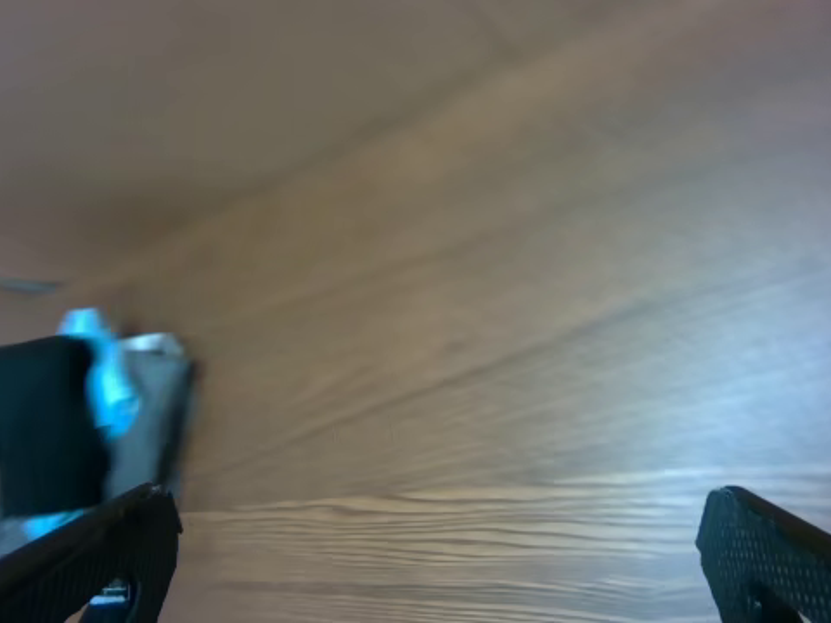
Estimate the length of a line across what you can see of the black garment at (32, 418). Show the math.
Actual size ≈ 19.8 cm
Edge pixels: (21, 343), (46, 513)
Size in the image = √((46 - 21)² + (513 - 343)²) = 172 px
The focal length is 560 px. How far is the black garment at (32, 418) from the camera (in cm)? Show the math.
Depth = focal length · actual size / size in the image = 560 · 19.8 / 172 = 64.5 cm
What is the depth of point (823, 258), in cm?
35.5
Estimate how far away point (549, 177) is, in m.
0.475
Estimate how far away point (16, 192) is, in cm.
63.9
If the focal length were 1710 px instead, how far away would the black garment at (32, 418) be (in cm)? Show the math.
Depth = focal length · actual size / size in the image = 1710 · 19.8 / 172 = 196.8 cm
